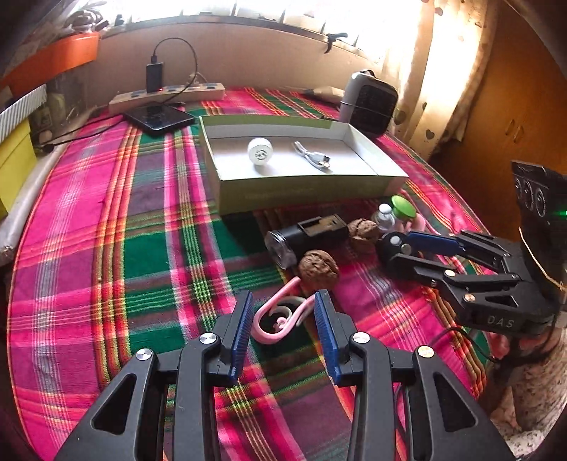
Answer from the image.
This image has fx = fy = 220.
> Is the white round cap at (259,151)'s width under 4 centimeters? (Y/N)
Y
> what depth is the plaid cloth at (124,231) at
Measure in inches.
5.7 inches
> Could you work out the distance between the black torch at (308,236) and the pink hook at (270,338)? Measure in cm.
7.6 centimeters
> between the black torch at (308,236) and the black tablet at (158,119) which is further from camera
The black tablet
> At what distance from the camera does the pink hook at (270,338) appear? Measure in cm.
11.7 centimeters
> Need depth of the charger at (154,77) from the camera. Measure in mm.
287 millimeters
